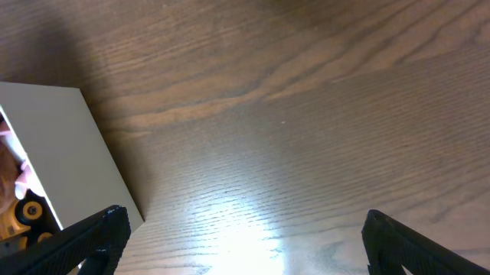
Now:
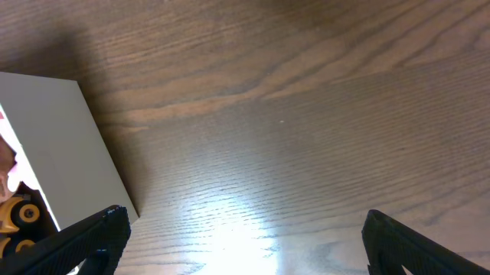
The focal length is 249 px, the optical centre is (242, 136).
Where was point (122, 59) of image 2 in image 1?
[122, 65]
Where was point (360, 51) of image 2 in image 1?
[359, 49]
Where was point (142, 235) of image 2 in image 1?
[148, 239]
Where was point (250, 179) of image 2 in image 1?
[254, 181]
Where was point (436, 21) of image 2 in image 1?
[435, 17]
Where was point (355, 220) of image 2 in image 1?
[360, 219]
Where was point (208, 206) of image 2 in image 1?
[212, 209]
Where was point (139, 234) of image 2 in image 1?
[145, 239]
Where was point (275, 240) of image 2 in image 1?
[280, 241]
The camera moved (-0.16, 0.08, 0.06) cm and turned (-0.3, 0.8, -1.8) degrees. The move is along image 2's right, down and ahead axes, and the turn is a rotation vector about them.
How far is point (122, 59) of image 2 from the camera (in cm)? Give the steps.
In image 1: (122, 65)
Lens distortion: small
Without the rotation = (122, 65) rotated by (0.3, -0.8, 1.8) degrees = (120, 59)
Shift in x = 120 - 122 = -2 px, too small to triangulate
Estimated depth ~ 28.9 cm
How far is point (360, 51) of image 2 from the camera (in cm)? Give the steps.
In image 1: (359, 49)
Lens distortion: small
Without the rotation = (359, 49) rotated by (0.3, -0.8, 1.8) degrees = (358, 52)
Shift in x = 358 - 360 = -2 px, too small to triangulate
Estimated depth ~ 26.3 cm
